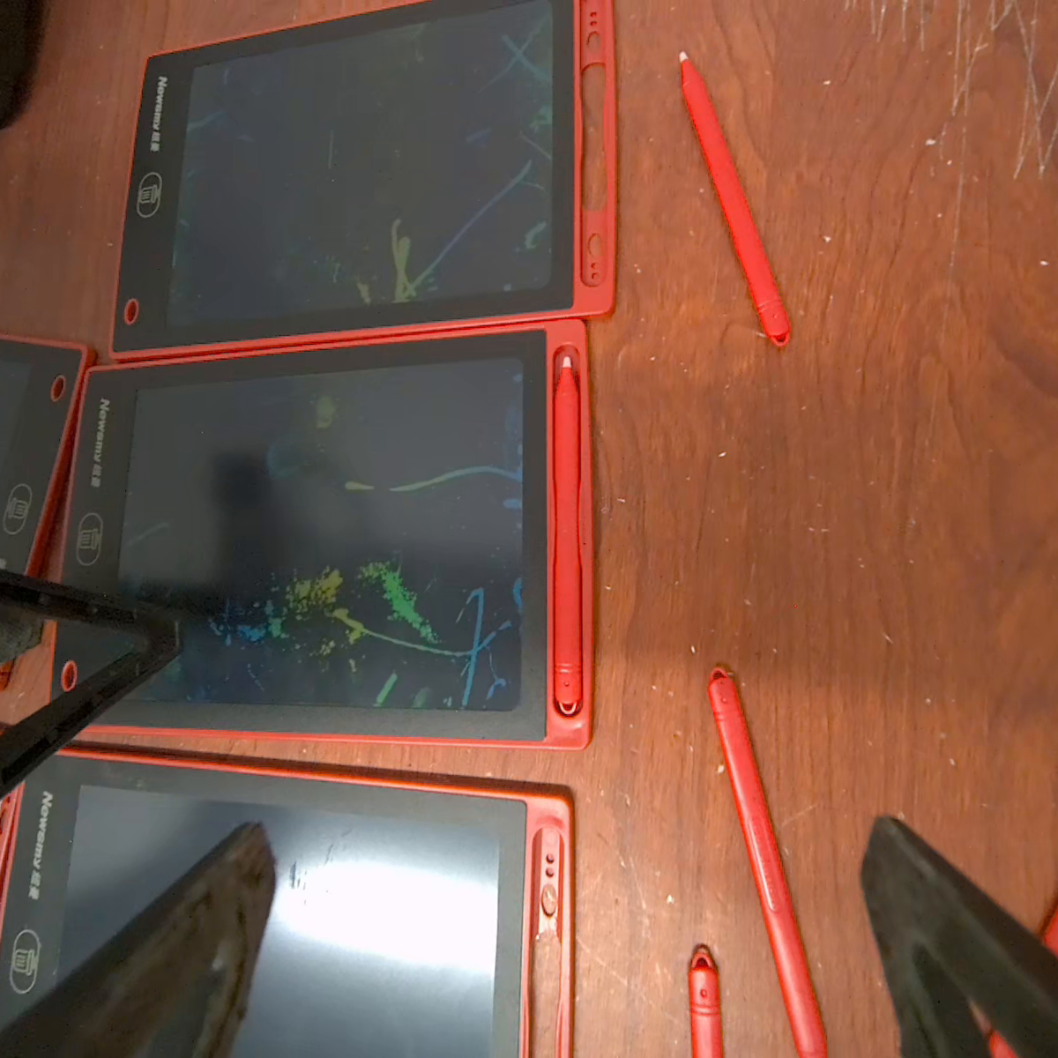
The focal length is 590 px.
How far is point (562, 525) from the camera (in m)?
0.209
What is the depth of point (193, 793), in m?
0.217
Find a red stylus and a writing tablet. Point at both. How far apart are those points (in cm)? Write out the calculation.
Red stylus: pixel (726, 182), depth ~ 21.8 cm
Writing tablet: pixel (420, 875), depth ~ 19.9 cm
Offset across the image ~ 25.1 cm
Depth offset = 21.8 - 19.9 = 1.9 cm
Distance = sqrt(offset across the image**2 + depth offset**2) = sqrt(25.1**2 + 1.9**2) = 25.2 cm
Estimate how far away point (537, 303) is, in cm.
22.3
